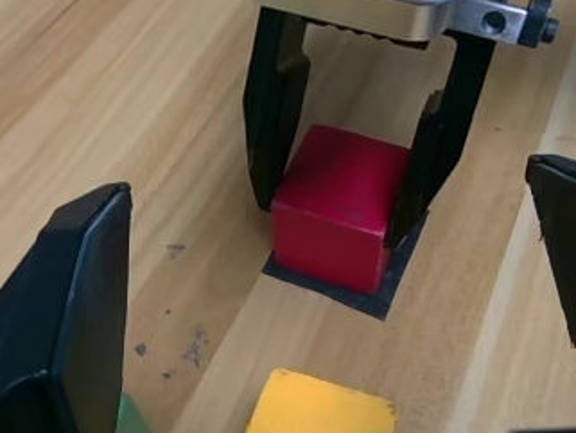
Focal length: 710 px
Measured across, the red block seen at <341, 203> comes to 4.1 cm.
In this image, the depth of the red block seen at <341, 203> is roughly 25.3 cm.
